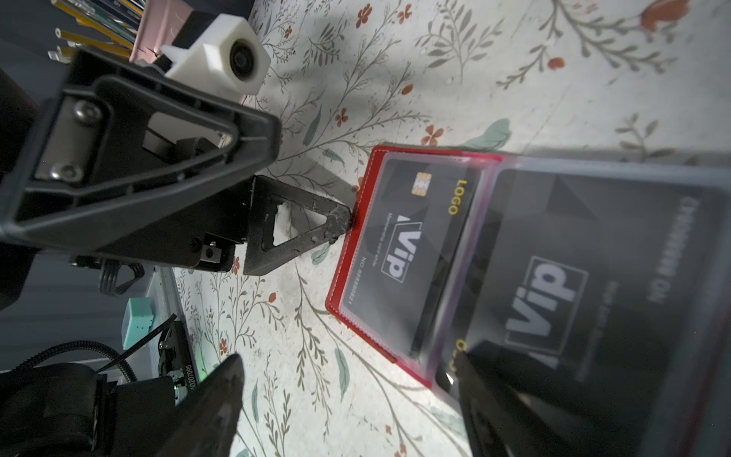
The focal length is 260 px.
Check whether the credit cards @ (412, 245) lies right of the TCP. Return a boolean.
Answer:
True
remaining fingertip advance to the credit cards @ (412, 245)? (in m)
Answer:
About 0.046 m
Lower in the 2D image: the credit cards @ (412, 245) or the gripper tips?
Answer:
The gripper tips
